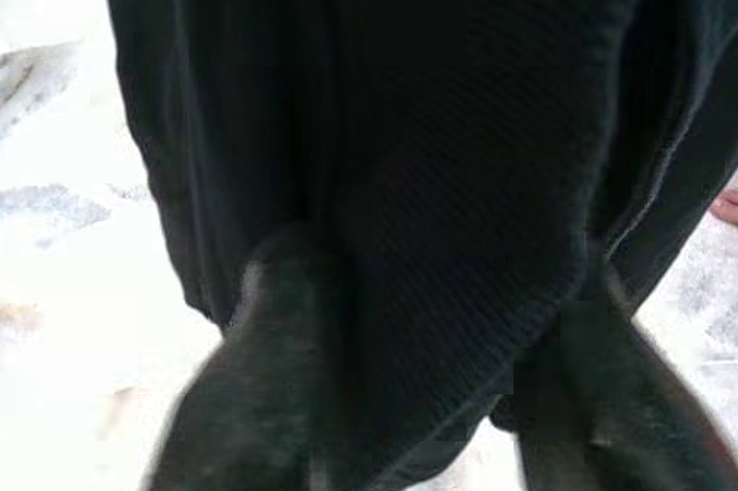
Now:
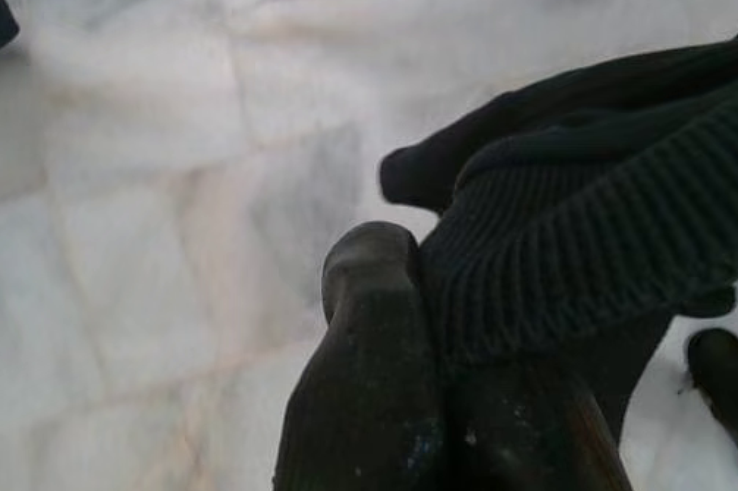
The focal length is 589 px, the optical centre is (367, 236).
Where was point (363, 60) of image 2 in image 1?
hidden
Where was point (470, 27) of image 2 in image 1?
hidden
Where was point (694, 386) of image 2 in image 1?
out of view
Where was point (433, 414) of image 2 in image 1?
on the gripper
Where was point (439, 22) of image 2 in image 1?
hidden
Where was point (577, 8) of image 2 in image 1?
hidden
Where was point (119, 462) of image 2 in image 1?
out of view
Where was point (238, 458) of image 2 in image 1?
out of view
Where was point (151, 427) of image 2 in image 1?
out of view
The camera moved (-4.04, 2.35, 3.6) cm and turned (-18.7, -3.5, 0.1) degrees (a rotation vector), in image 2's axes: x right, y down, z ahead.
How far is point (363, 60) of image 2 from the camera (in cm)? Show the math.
Match in image 1: hidden, so can't triangulate
Depth by eye: about 72.5 cm
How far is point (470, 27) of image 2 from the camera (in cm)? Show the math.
Match in image 1: hidden, so can't triangulate
Depth by eye: about 72.5 cm
